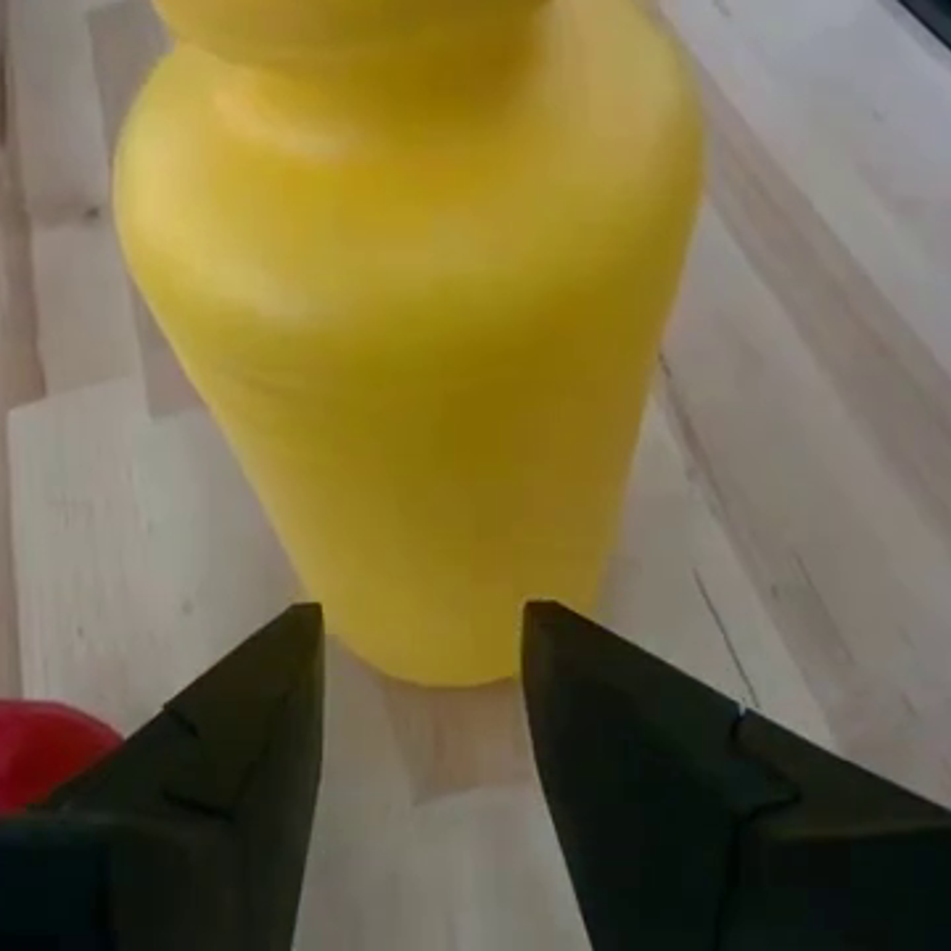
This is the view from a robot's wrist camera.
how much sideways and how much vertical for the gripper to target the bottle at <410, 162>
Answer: left: 0.4cm, then up: 5.6cm
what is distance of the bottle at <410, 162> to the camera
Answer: 8.9cm
